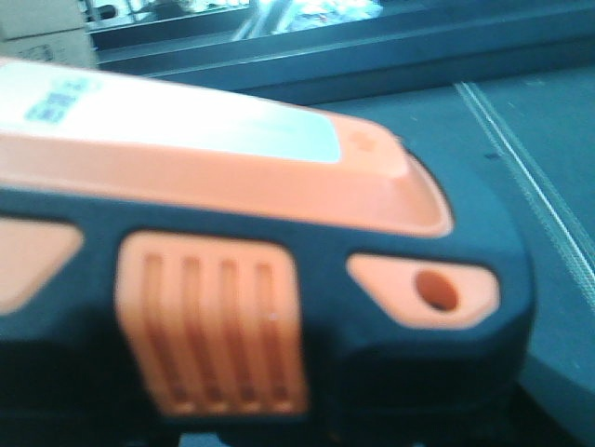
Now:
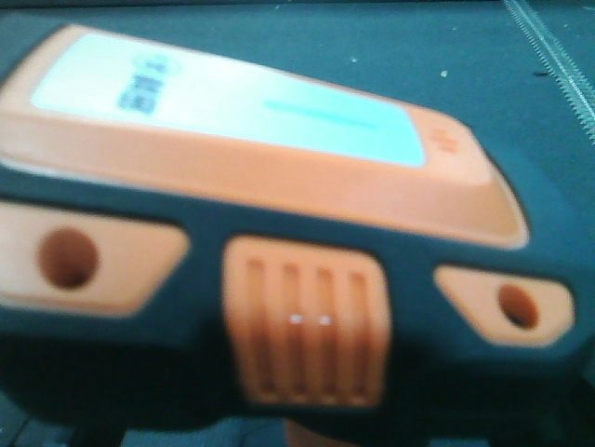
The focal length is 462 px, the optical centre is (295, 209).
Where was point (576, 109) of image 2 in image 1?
[526, 189]
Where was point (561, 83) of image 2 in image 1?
[510, 165]
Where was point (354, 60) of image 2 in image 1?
hidden
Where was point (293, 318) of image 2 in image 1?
moved
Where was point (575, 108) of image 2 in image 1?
[525, 188]
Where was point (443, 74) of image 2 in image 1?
hidden
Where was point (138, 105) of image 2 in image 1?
moved
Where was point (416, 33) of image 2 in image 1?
hidden
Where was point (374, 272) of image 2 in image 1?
moved
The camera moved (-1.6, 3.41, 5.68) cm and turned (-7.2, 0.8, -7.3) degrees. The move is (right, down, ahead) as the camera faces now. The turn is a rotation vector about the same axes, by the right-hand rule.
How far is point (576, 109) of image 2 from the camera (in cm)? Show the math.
In image 1: (526, 189)
Lens distortion: small
Without the rotation = (526, 189) rotated by (7.2, -0.8, 7.3) degrees = (524, 160)
Shift in x = 524 - 576 = -52 px
Pixels from centre = 524 - 295 = 229 px
Depth = (focal length * move right - pixels from centre * move ahead) / shift = (462 * (-1.6) - 229 * 5.68) / (-52) = (-739.2 - 1300.72) / (-52) = -2039.92 / (-52) = 39.2 cm
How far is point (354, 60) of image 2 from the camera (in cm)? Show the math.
In image 1: hidden, so can't triangulate
Estimated depth: about 48.3 cm
